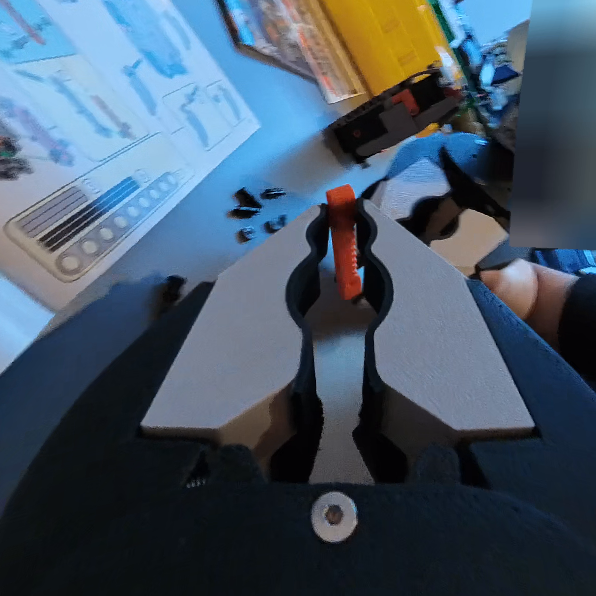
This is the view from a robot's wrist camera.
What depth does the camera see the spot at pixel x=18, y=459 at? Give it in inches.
4.9in
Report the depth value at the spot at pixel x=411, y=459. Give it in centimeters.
7.7cm
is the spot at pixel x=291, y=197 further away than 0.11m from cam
yes
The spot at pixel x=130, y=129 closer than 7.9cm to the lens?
no
